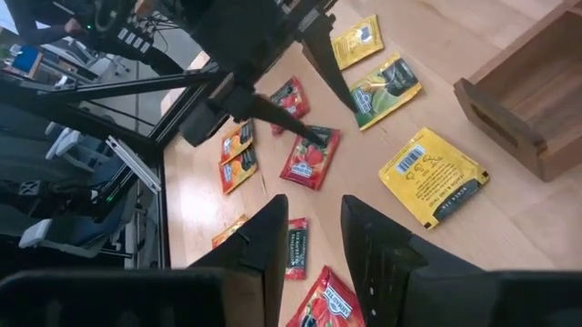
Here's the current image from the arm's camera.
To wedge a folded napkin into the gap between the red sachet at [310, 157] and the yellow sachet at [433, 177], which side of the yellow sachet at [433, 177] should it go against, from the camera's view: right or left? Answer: Left
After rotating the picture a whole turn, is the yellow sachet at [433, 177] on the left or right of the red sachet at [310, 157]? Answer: Right
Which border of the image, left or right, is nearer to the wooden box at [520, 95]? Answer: Right
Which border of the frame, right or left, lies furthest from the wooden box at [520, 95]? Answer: Left
